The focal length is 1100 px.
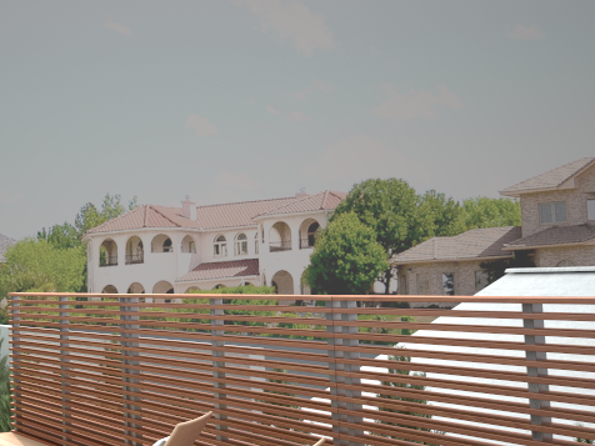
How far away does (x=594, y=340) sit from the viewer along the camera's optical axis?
48.7ft

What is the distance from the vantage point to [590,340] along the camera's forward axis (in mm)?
14892

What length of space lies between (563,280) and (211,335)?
31.0 feet

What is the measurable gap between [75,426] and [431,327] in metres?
6.40

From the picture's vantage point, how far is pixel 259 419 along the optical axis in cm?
870

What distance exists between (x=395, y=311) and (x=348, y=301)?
589mm

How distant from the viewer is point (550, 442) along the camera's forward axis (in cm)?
618

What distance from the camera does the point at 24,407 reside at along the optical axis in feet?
44.1

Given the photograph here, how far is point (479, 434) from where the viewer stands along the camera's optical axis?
661cm

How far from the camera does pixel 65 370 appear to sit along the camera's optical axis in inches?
488

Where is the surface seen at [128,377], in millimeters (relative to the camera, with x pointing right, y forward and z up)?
(-1681, 10955, -1530)

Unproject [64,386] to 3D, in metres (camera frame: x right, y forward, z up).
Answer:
(-2.61, 12.31, -1.83)

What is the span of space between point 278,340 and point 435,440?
1941mm

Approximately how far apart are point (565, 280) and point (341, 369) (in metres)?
10.3

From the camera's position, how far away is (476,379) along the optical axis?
15068mm

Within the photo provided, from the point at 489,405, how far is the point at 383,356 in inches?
426

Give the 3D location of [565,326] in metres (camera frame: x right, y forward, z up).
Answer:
(3.62, 15.68, -1.39)

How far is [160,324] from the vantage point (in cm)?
1015
